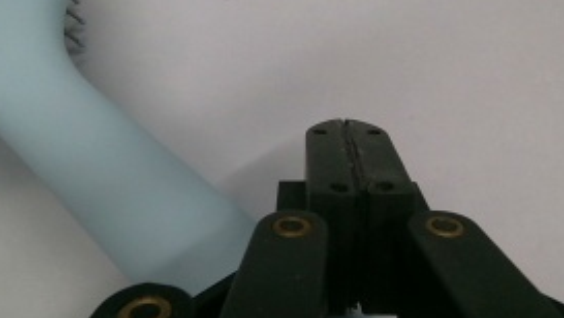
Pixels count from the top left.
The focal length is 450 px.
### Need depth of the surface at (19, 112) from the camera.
The surface at (19, 112) appears at a camera distance of 0.094 metres.

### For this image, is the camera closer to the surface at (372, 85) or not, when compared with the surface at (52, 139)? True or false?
false

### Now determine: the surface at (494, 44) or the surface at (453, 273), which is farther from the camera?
Between the surface at (453, 273) and the surface at (494, 44), the one that lies farther from the camera is the surface at (494, 44).

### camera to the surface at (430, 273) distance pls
Measured from the camera, the surface at (430, 273) is 0.062 metres away.

